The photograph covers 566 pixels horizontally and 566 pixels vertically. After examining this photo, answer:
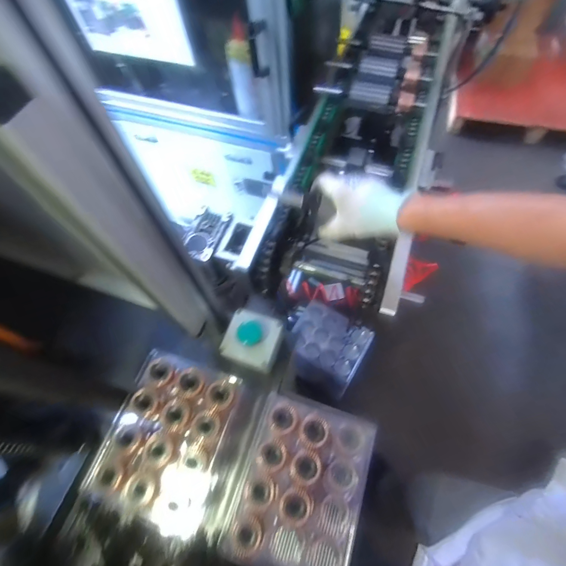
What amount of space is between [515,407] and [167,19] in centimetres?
165.3

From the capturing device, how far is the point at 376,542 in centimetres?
103.1

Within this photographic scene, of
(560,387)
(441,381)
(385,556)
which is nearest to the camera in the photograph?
(385,556)

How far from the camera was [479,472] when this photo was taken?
1353 mm

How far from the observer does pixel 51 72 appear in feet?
0.59

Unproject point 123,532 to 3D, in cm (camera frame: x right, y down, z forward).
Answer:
(-22.0, 34.4, 45.1)

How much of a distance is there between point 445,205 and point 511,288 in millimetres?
956

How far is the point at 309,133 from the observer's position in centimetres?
73.8

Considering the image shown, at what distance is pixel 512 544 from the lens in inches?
11.36

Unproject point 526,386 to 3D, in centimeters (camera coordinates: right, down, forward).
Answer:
(90.1, 38.2, 121.3)

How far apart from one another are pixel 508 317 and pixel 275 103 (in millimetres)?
1075

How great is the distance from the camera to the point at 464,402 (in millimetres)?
1384

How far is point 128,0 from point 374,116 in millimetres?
733

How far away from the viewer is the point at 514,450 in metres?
1.28

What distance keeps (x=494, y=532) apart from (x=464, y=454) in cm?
131.2

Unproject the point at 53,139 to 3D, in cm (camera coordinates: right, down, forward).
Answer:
(-13.7, -8.5, 19.4)

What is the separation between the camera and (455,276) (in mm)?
1267

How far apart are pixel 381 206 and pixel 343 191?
0.179 ft

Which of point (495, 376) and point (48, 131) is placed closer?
point (48, 131)

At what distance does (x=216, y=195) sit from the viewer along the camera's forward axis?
122.8cm

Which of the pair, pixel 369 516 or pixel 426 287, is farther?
pixel 426 287

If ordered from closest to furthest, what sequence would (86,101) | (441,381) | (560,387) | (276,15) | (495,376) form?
(86,101)
(276,15)
(560,387)
(495,376)
(441,381)

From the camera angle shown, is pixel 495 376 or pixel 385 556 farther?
pixel 495 376
